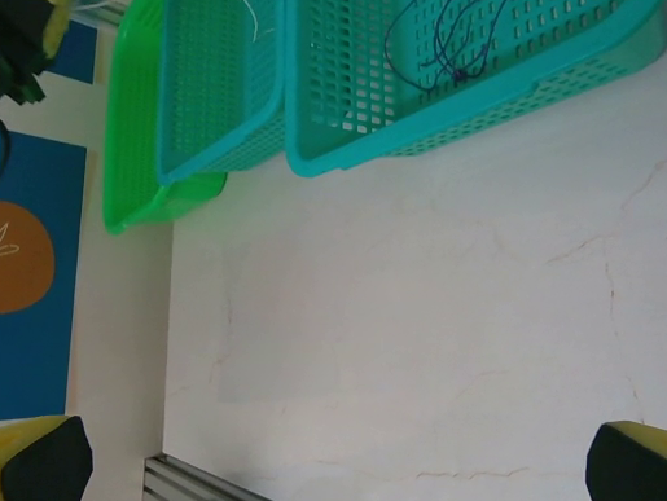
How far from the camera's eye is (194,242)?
75.2 centimetres

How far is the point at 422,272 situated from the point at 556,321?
0.380 ft

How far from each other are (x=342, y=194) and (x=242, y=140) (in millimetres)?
109

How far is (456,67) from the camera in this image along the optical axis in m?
0.399

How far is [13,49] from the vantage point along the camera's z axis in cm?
39.1

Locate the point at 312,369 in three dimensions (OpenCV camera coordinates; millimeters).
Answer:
(-20, 118, 502)

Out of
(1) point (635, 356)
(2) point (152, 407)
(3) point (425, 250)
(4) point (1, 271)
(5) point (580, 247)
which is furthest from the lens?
(2) point (152, 407)

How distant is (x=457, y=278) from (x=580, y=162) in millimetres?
117

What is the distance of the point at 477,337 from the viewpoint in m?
0.363

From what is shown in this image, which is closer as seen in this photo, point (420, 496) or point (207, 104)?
point (420, 496)

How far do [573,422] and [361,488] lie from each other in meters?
0.202

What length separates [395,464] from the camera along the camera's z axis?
16.00 inches

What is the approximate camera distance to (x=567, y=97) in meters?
0.325

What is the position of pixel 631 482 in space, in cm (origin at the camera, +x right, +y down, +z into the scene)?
(4.8, 3.7, 8.1)

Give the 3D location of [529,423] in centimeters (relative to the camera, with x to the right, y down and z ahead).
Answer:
(12.6, 11.2, 32.5)

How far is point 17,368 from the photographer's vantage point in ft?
2.295

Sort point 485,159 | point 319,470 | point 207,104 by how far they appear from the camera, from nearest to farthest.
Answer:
point 485,159
point 319,470
point 207,104

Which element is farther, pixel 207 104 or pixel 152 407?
pixel 152 407

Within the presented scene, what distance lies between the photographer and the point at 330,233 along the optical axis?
50.4 cm

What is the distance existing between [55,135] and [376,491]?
2.284ft

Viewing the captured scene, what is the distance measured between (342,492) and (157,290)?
51.9cm

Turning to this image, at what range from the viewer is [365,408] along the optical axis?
1.442 feet

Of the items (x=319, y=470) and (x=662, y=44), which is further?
(x=319, y=470)
